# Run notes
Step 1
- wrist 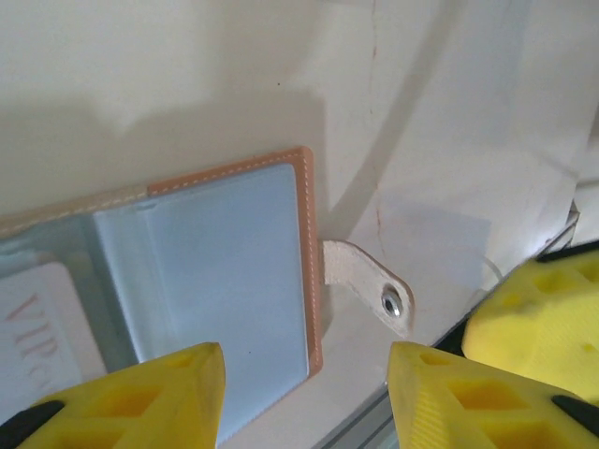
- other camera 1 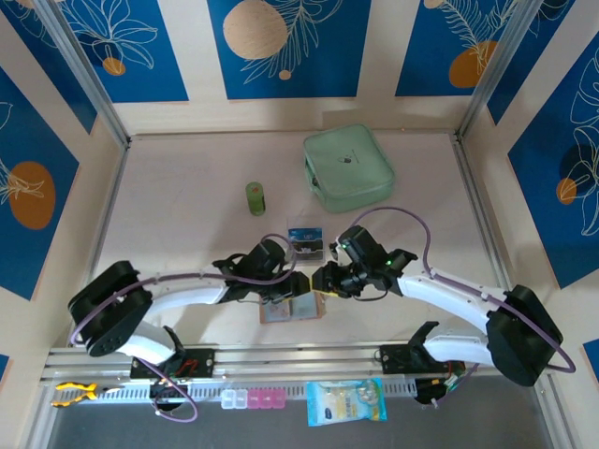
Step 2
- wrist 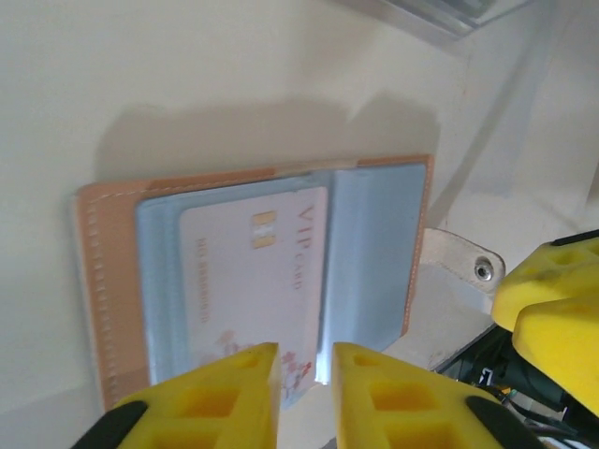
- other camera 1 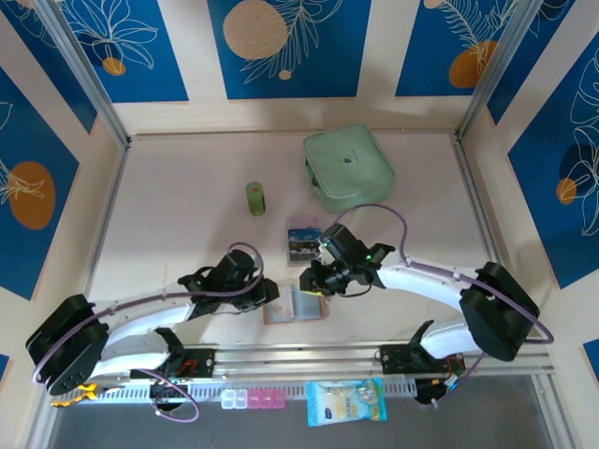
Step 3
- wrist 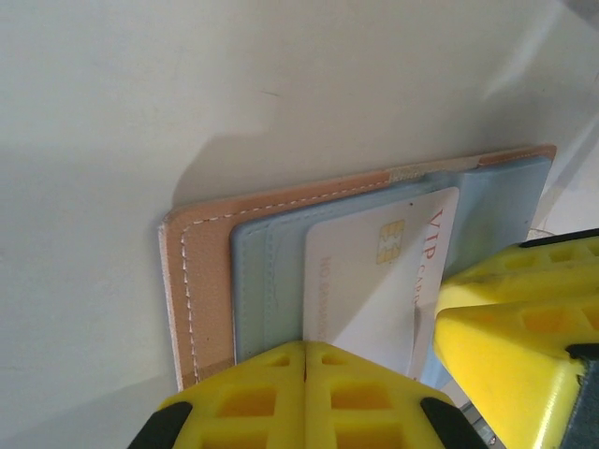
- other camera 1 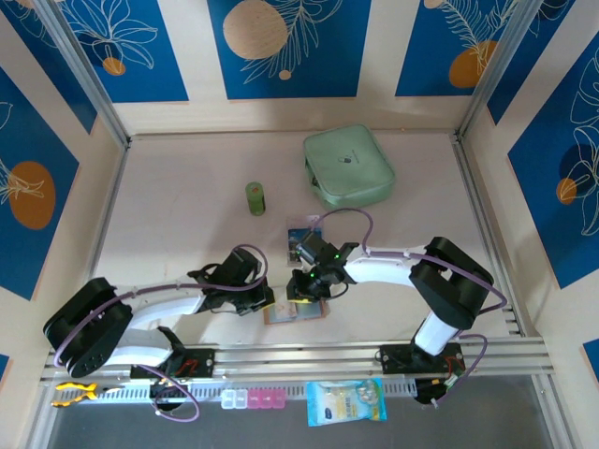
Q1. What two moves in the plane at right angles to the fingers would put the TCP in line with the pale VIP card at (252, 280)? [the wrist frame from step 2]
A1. Left by 0.016 m, up by 0.006 m

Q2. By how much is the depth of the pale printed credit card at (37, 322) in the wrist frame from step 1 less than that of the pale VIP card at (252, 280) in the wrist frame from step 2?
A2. 0.035 m

